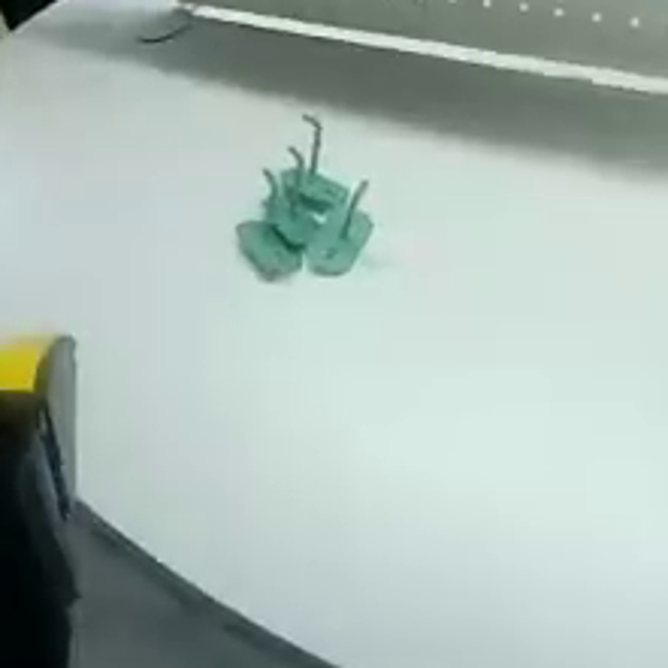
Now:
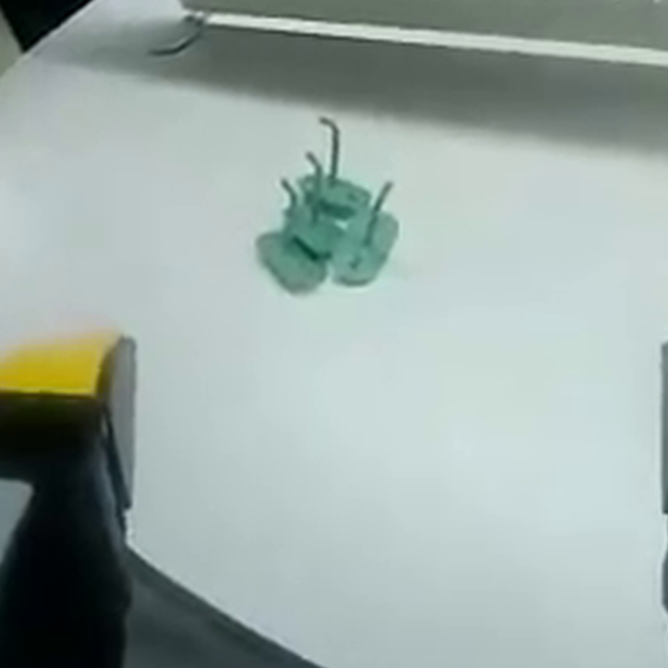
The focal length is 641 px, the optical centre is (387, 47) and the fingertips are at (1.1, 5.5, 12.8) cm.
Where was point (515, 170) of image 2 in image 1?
[490, 179]
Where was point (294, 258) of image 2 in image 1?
[271, 247]
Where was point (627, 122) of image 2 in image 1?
[598, 140]
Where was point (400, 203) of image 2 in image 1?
[375, 203]
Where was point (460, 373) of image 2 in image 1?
[428, 366]
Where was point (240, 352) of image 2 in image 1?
[213, 335]
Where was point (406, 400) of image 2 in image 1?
[373, 389]
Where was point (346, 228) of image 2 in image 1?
[323, 221]
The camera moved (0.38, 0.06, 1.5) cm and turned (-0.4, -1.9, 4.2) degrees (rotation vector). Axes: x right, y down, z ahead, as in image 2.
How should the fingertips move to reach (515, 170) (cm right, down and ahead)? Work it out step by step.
In image 1: (490, 179)
Lens distortion: small
With the camera's turn undone = (490, 179) rotated by (0.4, 1.9, -4.2) degrees = (521, 166)
Shift in x = 521 - 515 = 6 px, too small to triangulate
Estimated depth ≈ 34.6 cm
Right of the camera ≈ 7.1 cm
Down from the camera ≈ 6.8 cm
Offset = (right, down, depth) - fingertips = (7.1, 6.8, 34.6) - (1.1, 5.5, 12.8) = (6.0, 1.3, 21.8) cm
Would the fingertips close on that exact spot? no
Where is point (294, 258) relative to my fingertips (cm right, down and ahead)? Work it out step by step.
In image 1: (271, 247)
Lens distortion: too large to triangulate
Estimated depth ≈ 32.0 cm
Right of the camera ≈ -4.8 cm
Down from the camera ≈ 11.0 cm
Offset = (right, down, depth) - fingertips = (-4.8, 11.0, 32.0) - (1.1, 5.5, 12.8) = (-5.9, 5.5, 19.2) cm
Would the fingertips close on that exact spot? no
